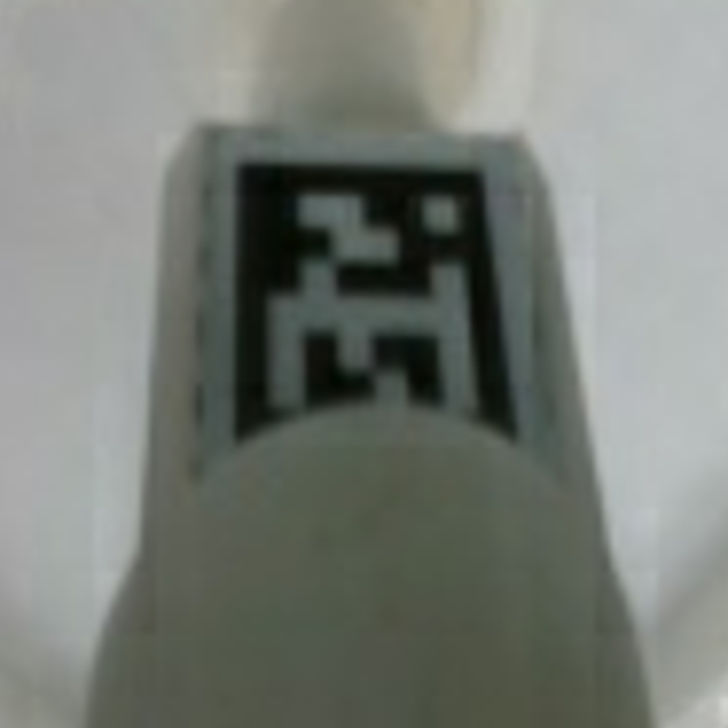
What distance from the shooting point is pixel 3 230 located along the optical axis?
17.5 cm

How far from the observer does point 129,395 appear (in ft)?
0.61

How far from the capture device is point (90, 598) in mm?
197

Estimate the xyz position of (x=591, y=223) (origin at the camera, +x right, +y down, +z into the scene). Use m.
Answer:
(0.033, -0.011, 0.184)

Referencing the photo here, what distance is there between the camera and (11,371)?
0.18 metres

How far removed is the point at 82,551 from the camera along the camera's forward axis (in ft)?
0.64

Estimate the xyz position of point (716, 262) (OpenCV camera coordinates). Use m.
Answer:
(0.052, -0.008, 0.189)

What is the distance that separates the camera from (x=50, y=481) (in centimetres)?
18.9

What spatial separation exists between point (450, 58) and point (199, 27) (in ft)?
0.10

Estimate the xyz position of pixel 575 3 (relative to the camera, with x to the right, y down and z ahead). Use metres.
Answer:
(0.029, -0.028, 0.173)

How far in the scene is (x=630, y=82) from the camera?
178mm

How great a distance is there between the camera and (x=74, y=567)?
0.638 feet

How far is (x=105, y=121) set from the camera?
0.17 meters
